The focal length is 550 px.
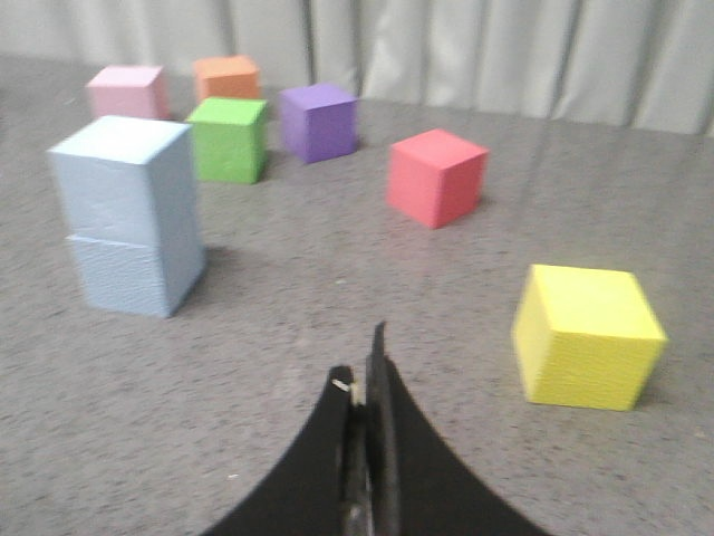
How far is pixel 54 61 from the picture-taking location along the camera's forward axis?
2.673 feet

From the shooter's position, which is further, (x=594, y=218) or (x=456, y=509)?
(x=594, y=218)

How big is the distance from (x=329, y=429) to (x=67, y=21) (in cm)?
90.0

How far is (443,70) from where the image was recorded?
712 millimetres

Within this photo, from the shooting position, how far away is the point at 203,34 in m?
0.76

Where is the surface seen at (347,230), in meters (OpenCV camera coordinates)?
(-0.005, -0.021, 0.481)

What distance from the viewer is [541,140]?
656 mm

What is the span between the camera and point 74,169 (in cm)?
32.6

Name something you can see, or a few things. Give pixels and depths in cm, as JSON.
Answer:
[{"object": "yellow cube", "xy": [586, 334], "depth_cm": 29.7}]

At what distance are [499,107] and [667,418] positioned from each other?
19.35 inches

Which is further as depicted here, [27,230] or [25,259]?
[27,230]

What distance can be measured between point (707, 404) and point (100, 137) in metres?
0.40

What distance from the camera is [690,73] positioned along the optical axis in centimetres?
64.6

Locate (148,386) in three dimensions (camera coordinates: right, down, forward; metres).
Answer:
(-0.123, 0.079, 0.333)

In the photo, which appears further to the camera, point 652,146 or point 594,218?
point 652,146

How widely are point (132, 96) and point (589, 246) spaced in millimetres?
479

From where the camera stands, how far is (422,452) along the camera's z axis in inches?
3.12

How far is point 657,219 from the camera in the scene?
0.52 meters
